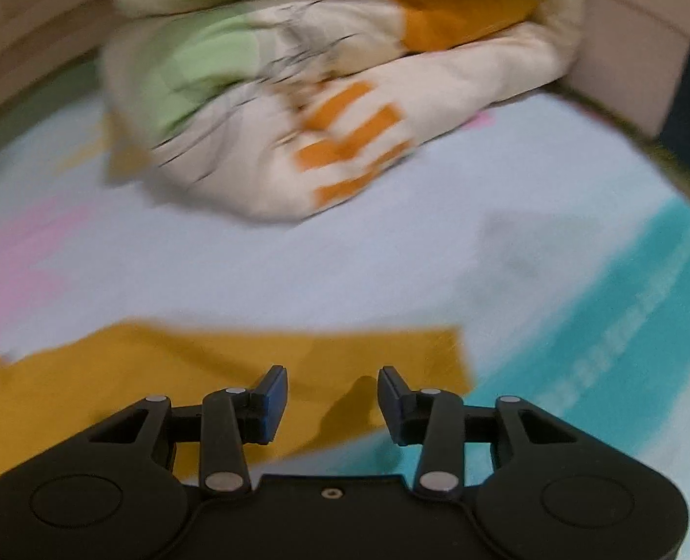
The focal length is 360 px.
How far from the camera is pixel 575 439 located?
6.4 cm

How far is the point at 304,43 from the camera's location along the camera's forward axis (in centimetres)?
18.3

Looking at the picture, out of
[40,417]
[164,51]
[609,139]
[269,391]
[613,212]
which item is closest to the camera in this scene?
[269,391]

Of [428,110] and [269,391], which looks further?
[428,110]

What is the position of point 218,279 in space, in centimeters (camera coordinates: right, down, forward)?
(-7.5, -0.1, 20.9)

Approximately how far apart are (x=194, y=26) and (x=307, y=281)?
17.7cm

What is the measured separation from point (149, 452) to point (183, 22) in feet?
0.812

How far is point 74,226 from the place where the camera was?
0.837 ft

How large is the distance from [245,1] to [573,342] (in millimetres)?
282

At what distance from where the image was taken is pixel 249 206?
0.727 feet

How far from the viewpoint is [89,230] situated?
0.816 ft

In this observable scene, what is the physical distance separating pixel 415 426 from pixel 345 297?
0.109 m

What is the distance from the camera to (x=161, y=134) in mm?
193

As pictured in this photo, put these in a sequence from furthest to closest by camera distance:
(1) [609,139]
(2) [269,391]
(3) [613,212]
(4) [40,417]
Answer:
(1) [609,139], (3) [613,212], (4) [40,417], (2) [269,391]

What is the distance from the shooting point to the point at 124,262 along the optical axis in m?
0.223

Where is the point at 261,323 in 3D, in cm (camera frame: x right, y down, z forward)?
(-4.4, 2.3, 19.0)

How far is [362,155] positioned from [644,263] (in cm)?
22.2

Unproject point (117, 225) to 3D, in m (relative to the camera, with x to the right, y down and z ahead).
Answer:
(-0.180, -0.045, 0.248)

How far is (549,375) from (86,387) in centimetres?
26.0

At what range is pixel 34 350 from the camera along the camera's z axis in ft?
0.598

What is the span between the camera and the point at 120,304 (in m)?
0.202

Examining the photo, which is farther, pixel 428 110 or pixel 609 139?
pixel 609 139

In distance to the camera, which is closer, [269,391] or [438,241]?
[269,391]
